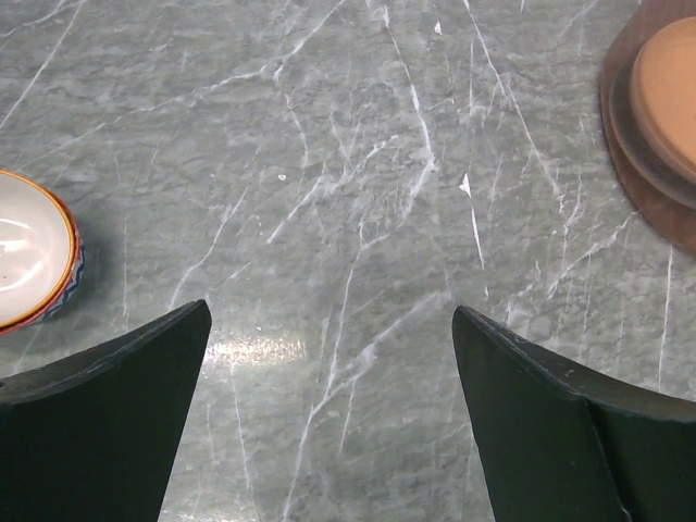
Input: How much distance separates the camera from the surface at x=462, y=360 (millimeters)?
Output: It's 137 millimeters away.
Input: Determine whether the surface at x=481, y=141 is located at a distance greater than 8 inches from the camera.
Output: Yes
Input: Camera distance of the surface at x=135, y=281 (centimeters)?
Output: I'd estimate 35.8 centimeters.
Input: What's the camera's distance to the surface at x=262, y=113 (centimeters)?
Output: That's 41.9 centimeters.
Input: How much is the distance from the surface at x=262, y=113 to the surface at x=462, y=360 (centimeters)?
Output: approx 35.5 centimeters
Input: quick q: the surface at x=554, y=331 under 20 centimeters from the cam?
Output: No
